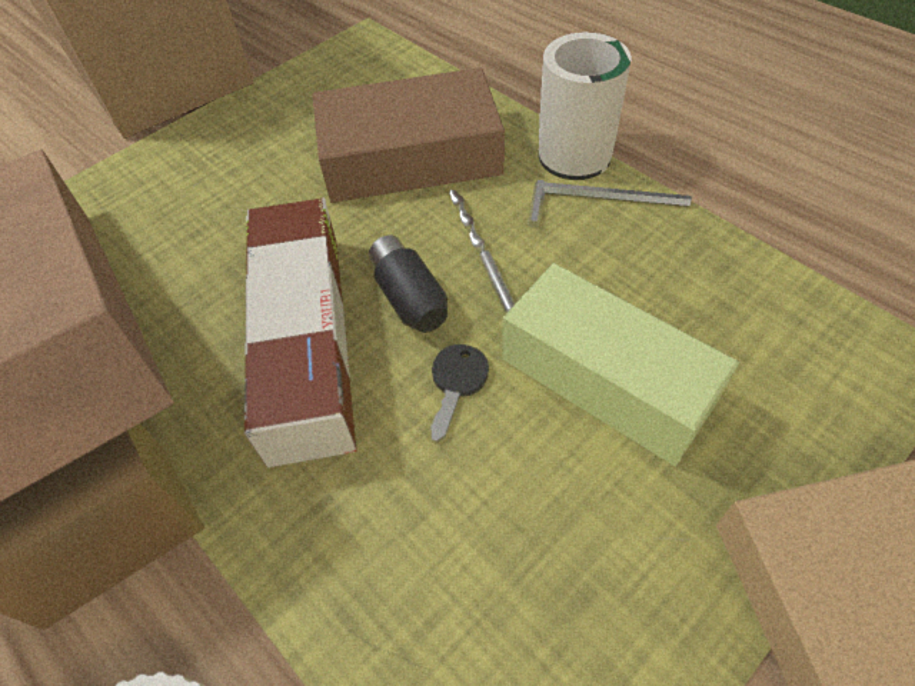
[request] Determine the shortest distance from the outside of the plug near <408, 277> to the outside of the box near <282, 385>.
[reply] 1.4 centimeters
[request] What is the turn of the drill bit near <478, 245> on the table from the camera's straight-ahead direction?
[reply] 15°
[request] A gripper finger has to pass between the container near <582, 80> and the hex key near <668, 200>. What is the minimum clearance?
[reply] 0.7 centimeters
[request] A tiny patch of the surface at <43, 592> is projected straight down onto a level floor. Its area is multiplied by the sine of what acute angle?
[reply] 0°
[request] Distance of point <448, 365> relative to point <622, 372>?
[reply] 6.8 centimeters
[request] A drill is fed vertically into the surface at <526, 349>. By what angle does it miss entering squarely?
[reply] 90°
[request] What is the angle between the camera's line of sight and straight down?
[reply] 35°
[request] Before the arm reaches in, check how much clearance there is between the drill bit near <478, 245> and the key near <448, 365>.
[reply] 2.1 centimeters
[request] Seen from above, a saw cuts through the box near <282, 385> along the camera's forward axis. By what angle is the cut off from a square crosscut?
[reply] 80°
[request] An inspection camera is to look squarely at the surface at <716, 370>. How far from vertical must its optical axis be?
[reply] 0°
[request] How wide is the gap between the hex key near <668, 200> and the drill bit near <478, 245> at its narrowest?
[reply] 2.2 centimeters
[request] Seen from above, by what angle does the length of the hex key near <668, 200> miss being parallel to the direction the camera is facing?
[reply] 76°
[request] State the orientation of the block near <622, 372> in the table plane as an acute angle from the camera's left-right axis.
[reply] 38°
